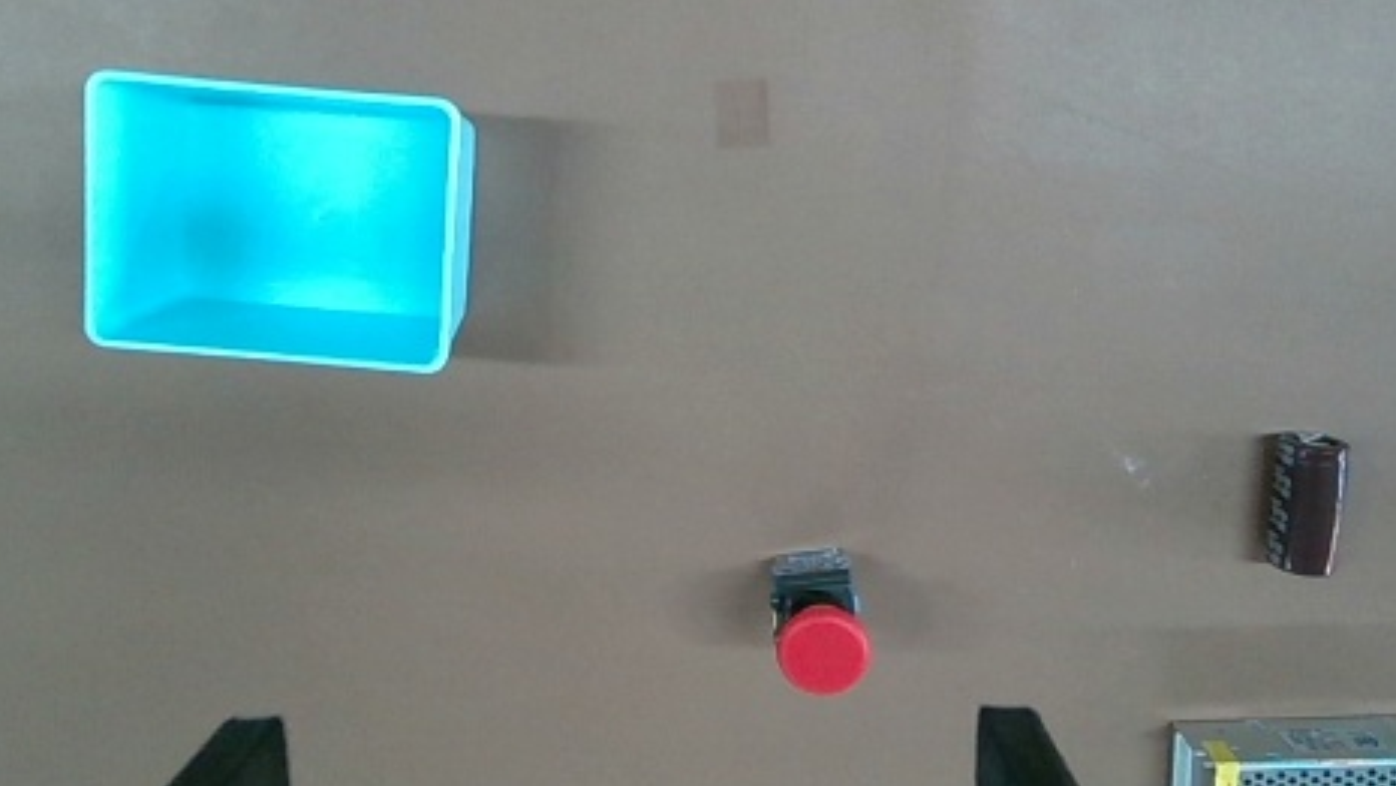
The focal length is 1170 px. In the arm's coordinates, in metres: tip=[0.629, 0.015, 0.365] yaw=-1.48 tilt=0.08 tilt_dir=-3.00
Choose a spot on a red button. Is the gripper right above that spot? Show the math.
Red button: at (819, 645)
Spot straight below the gripper: (687, 302)
Offset right in the image ≈ 0.052 m
Offset up in the image ≈ -0.132 m
Image right, in the arm's axes = (cos(yaw), sin(yaw)) = (cos(-1.48), sin(-1.48)) = (0.091, -0.996)
Image up, in the arm's axes = (-sin(yaw), cos(yaw)) = (0.996, 0.091)
Move = offset right * image right + offset up * image up = 0.052 * (0.091, -0.996) + (-0.132) * (0.996, 0.091) = (-0.127, -0.064) m
Goal = tip + move = (0.629, 0.015) + (-0.127, -0.064) = (0.502, -0.049) m
Distance to move = sqrt((-0.127)^2 + (-0.064)^2) = 0.142 m
Lined up (within 0.02 m)? 0.142 >= 0.02, so no
